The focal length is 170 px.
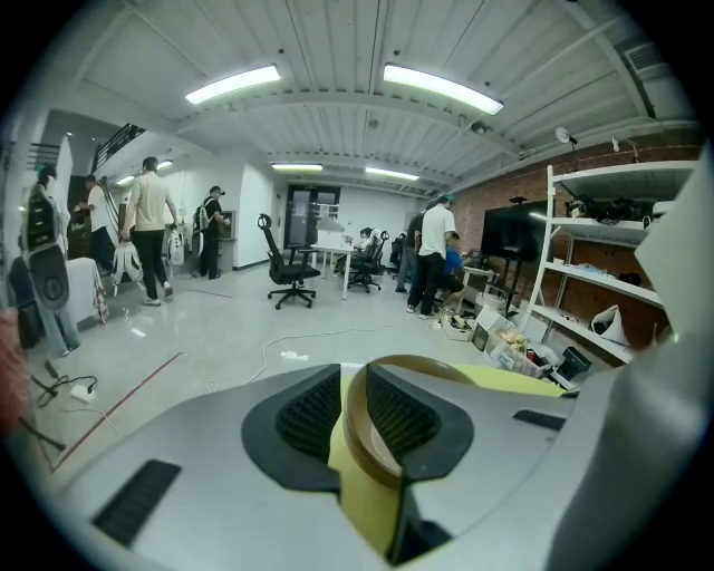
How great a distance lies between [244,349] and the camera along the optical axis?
1.210 m

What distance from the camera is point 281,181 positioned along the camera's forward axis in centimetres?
475.9

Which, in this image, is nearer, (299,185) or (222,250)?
(222,250)

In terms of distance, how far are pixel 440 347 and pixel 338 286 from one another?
2178 mm

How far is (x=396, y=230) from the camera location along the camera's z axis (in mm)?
5523

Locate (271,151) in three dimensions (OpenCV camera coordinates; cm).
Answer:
(-212.3, -330.0, 339.5)

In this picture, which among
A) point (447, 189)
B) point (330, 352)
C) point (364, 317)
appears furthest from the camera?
point (447, 189)

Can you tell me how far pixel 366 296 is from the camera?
2940 mm

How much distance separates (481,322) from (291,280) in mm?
2275

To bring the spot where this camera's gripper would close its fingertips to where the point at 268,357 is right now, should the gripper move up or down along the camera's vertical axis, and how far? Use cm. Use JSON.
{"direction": "down", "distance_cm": 54.7}

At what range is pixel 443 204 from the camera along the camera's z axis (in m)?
2.009

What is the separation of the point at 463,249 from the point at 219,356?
15.152 feet

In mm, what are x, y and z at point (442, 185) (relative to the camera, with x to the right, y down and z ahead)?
(2575, -2867, 4349)

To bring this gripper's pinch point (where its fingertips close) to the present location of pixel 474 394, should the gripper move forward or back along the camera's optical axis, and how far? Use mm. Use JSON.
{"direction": "back", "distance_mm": 54}

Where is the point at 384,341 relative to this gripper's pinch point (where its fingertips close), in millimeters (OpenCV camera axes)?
(277, 553, 1527)

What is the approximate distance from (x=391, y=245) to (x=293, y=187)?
385.1cm

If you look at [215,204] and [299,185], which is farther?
[299,185]

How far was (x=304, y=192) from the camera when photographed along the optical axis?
513.9 cm

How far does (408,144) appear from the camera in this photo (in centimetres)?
286.9

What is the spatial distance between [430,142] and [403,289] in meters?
3.087

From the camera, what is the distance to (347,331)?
1.744 metres

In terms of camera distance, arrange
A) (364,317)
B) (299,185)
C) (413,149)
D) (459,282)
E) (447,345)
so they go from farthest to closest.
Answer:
(299,185), (413,149), (459,282), (364,317), (447,345)

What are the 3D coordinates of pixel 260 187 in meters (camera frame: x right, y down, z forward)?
(-2.496, -2.460, 3.776)

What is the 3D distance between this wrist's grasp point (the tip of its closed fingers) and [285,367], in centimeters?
128.2

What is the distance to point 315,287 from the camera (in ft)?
10.119

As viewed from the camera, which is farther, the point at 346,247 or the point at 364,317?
the point at 346,247

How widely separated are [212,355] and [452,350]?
2227mm
